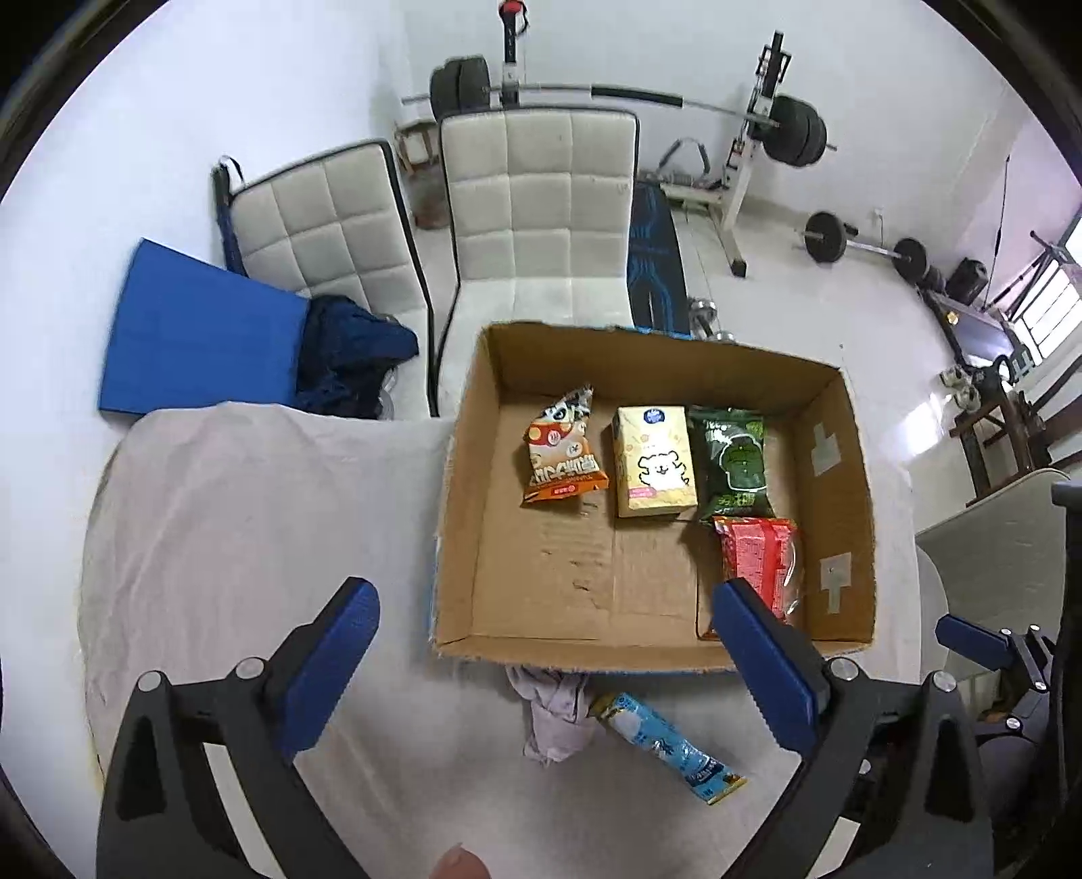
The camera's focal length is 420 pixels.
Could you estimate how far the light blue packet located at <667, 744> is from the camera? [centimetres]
27.4cm

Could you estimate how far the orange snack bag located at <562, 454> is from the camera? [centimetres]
33.8cm

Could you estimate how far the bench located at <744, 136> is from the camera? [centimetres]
114.0cm

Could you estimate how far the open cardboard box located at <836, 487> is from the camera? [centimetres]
30.8cm

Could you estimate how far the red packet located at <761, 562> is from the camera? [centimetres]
30.2cm

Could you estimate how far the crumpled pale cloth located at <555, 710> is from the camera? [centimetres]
30.3cm

